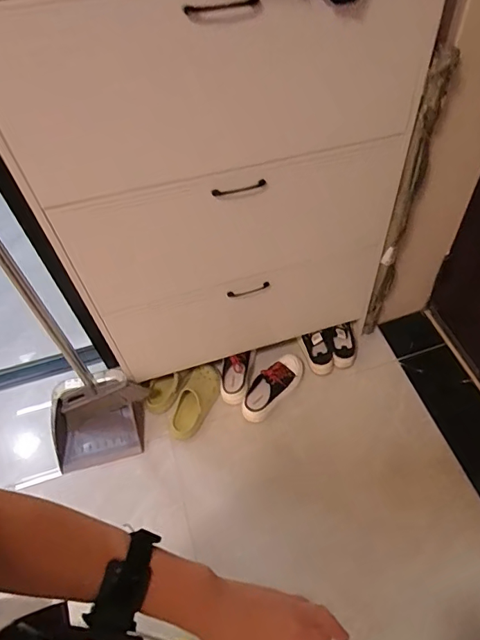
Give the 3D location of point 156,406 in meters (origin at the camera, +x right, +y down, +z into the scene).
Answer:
(-0.258, 0.268, 1.449)

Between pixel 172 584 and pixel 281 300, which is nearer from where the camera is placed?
pixel 172 584

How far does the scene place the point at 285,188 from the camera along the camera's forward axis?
37.52 inches

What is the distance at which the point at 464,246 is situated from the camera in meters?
1.303

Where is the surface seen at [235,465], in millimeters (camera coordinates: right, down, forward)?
(-10, 420, 1337)

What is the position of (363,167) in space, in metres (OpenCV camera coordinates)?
(0.270, -0.333, 0.952)

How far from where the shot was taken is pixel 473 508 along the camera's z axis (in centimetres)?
121.8

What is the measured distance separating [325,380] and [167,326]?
1.845 ft

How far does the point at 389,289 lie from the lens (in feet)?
4.525

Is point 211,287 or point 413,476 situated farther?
point 413,476

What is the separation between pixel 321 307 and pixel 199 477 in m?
0.604

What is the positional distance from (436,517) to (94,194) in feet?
3.873

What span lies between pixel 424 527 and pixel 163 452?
759mm

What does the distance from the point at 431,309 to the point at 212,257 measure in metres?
0.859

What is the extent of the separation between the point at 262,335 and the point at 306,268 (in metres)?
0.289

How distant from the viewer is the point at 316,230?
3.531 feet

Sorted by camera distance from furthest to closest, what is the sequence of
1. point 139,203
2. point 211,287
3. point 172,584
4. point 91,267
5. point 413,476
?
1. point 413,476
2. point 211,287
3. point 91,267
4. point 139,203
5. point 172,584

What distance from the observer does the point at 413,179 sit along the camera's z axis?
1.015 metres

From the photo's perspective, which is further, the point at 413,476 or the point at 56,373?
the point at 56,373

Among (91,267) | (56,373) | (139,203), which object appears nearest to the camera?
(139,203)

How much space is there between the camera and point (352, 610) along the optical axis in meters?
1.102

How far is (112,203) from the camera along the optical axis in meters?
0.900

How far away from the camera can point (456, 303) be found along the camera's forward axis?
1.424 m
